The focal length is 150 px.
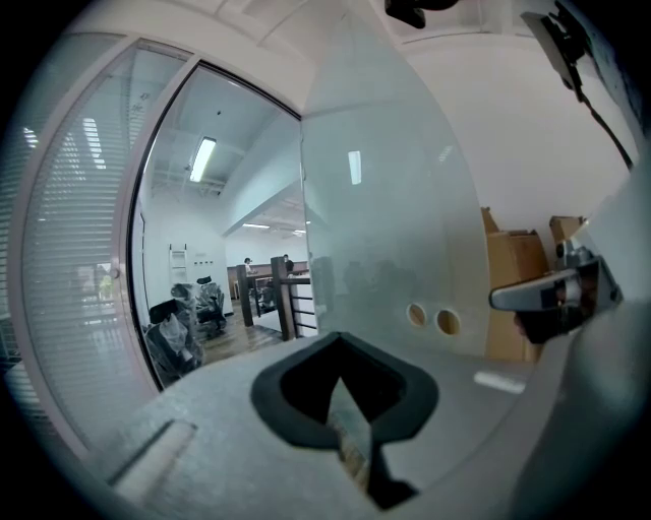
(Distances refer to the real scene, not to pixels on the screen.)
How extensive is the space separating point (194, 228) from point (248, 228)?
1.33 meters

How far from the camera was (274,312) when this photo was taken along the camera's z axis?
9.977 feet

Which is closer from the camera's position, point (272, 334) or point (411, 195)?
point (411, 195)

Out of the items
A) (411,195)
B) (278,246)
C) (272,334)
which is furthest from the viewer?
(278,246)

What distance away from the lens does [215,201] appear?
121.44 inches

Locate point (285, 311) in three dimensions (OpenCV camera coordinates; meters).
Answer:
(-0.546, 0.649, 1.749)

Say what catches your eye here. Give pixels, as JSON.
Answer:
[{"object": "glass door", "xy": [387, 223]}]

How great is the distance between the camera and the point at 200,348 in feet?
3.99

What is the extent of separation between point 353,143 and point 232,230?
3066mm

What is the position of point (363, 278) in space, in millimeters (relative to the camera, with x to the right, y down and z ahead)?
(158, 103, 725)

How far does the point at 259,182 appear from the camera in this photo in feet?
6.71

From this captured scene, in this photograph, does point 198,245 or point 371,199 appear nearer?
point 371,199

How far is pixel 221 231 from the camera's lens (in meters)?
3.08

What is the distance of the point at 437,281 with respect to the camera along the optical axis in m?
0.51

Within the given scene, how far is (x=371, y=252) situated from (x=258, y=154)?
8.253ft

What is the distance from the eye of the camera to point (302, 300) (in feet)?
5.40

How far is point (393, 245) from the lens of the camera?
0.64 metres

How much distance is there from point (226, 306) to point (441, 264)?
4.00m
